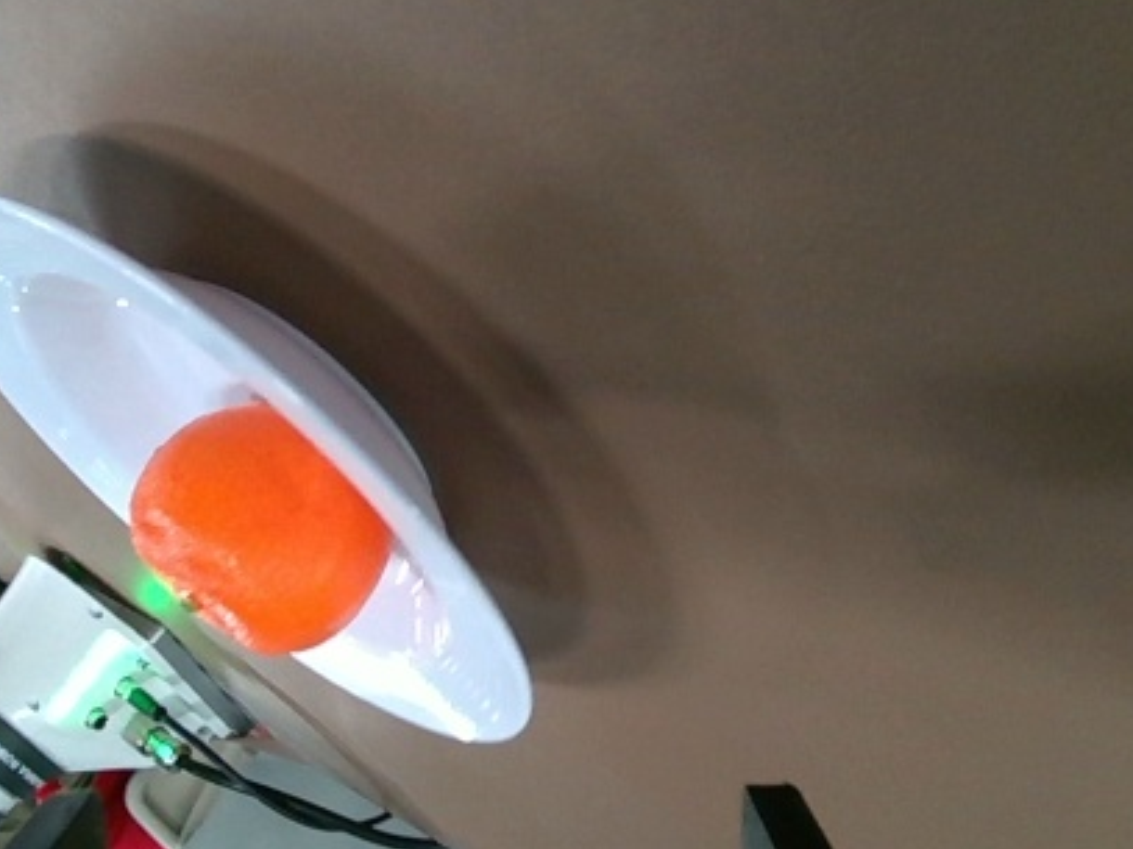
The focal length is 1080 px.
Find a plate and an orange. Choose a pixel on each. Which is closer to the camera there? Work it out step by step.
Plate: pixel (107, 352), depth ~ 32.9 cm
Orange: pixel (243, 516), depth ~ 27.8 cm
Depths: 27.8 < 32.9
Closer to the camera: orange
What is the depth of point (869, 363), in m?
0.168
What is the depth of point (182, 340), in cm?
30.5
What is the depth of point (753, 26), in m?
0.137
